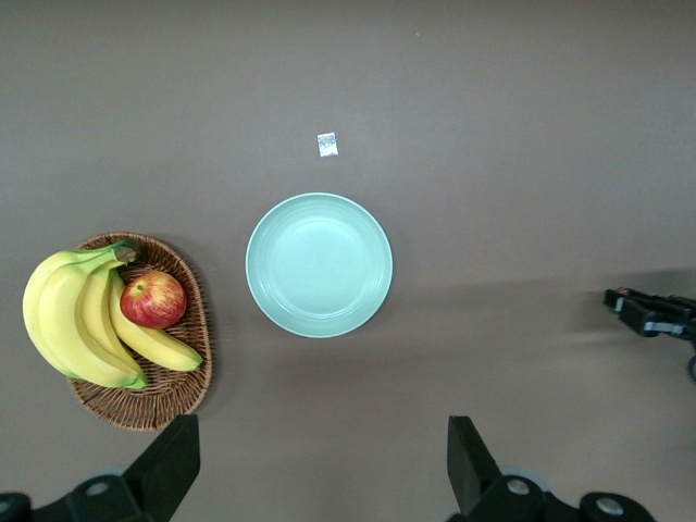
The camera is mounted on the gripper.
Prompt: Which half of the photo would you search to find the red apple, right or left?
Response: Left

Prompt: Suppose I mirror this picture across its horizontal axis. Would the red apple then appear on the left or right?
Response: Left

